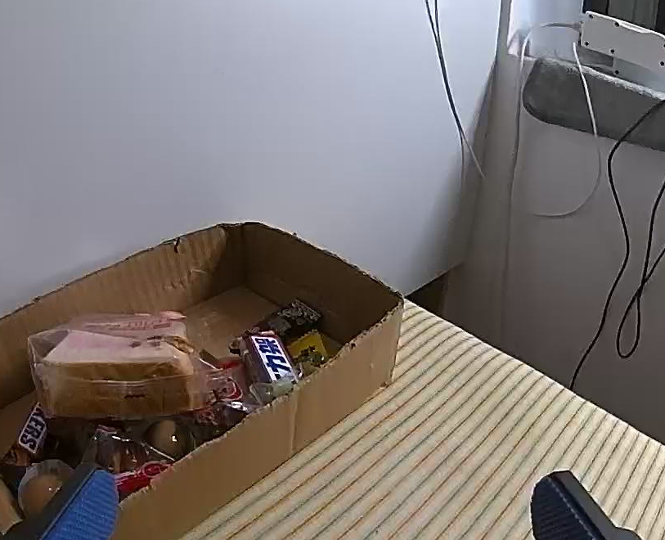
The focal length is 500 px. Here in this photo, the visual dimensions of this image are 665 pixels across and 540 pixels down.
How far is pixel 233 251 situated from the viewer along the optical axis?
39.1cm

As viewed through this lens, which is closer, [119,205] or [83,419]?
[83,419]

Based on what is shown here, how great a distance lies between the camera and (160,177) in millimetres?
333

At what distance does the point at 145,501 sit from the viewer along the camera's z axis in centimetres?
17.7

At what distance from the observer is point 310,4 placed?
0.364 m

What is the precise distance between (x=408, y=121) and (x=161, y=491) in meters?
0.439

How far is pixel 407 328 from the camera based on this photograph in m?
0.371

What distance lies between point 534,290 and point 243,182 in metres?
0.444

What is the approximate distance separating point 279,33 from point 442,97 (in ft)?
0.810

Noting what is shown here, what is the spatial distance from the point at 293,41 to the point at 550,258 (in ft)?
1.438

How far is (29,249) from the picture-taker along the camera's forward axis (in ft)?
0.905

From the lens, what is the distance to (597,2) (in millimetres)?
955

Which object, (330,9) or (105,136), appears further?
(330,9)

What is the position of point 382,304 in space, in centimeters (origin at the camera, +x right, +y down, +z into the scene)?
(3.1, 2.1, 31.2)

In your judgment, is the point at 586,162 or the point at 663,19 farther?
the point at 663,19

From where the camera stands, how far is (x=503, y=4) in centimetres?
54.8

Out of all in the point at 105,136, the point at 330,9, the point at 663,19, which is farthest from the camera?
the point at 663,19

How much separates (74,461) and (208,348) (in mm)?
129

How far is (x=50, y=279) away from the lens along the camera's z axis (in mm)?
294

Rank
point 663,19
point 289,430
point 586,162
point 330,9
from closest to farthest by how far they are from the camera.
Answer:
1. point 289,430
2. point 330,9
3. point 586,162
4. point 663,19

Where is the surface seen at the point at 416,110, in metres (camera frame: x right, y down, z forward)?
(0.090, -0.172, 0.516)

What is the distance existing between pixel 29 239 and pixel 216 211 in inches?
5.80

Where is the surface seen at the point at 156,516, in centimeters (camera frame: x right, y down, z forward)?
(-7.6, 10.5, 18.8)
